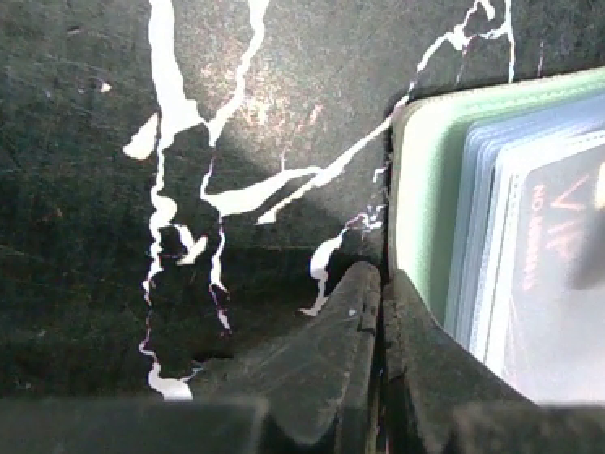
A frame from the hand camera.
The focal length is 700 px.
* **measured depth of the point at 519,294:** 15.3 cm
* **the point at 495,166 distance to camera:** 13.8 cm
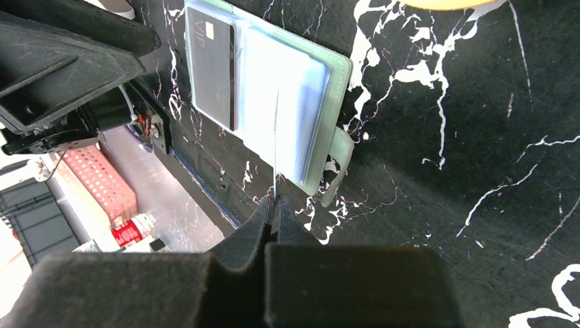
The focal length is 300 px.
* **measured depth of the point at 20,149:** 33.5 cm
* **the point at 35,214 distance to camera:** 221.3 cm
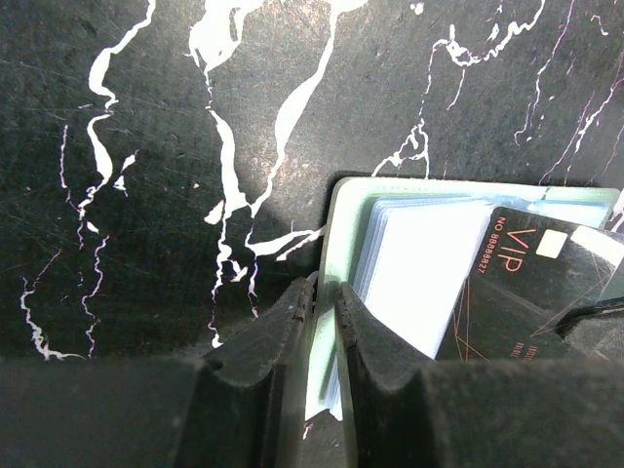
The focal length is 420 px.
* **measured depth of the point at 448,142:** 14.8 cm
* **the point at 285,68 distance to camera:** 11.3 cm
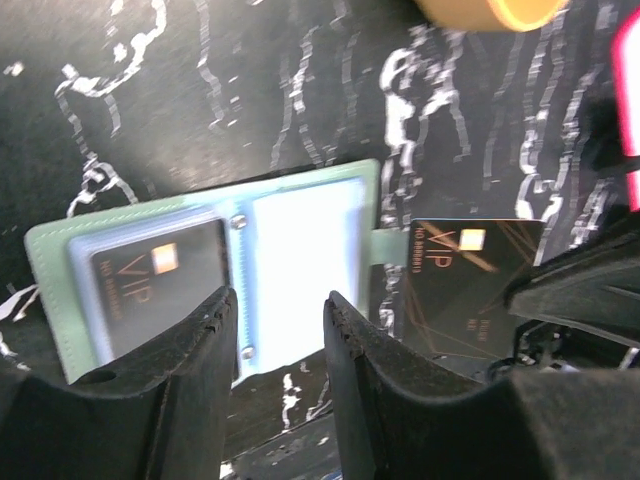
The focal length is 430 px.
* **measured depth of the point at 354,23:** 19.3 cm
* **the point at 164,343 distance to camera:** 9.2 cm
